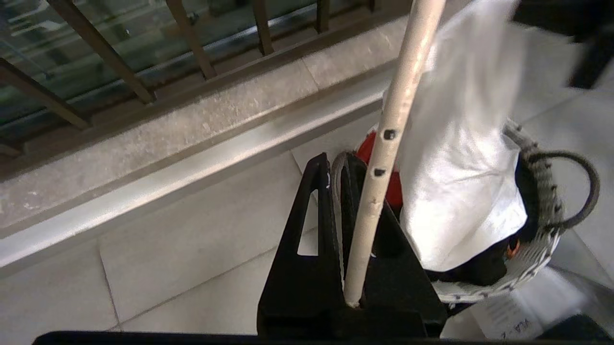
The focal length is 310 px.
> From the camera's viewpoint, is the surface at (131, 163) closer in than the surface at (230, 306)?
yes
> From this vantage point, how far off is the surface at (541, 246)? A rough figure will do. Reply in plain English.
Somewhere near 52cm.
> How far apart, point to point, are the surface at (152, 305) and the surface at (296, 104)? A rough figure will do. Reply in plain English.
Roughly 64cm.
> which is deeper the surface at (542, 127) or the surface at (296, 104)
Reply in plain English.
The surface at (542, 127) sits farther back.
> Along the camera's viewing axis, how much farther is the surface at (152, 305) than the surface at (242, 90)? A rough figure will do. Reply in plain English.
14cm.
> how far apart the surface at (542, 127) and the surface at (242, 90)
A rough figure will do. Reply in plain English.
Close to 90cm.
